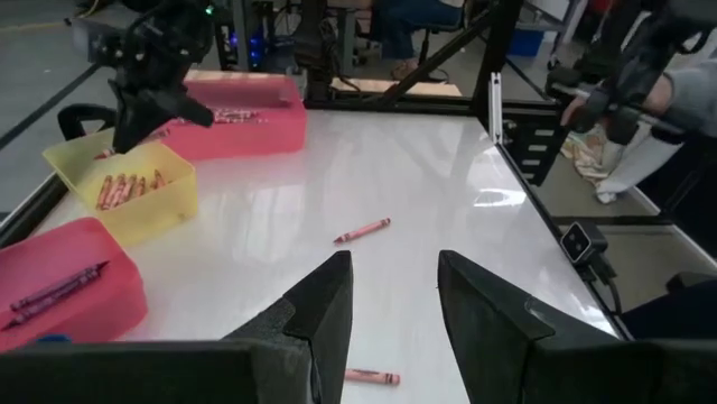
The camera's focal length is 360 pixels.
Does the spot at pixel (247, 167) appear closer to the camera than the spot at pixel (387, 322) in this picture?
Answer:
No.
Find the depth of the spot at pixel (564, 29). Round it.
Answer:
From the lens, the spot at pixel (564, 29) is about 318 cm away.
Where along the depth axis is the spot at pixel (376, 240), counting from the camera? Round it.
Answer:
Relative to the camera, the spot at pixel (376, 240) sits at a depth of 51 cm.
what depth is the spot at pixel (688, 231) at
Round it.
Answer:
The distance from the camera to the spot at pixel (688, 231) is 163 cm.
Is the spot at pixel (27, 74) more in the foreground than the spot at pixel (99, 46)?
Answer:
No.
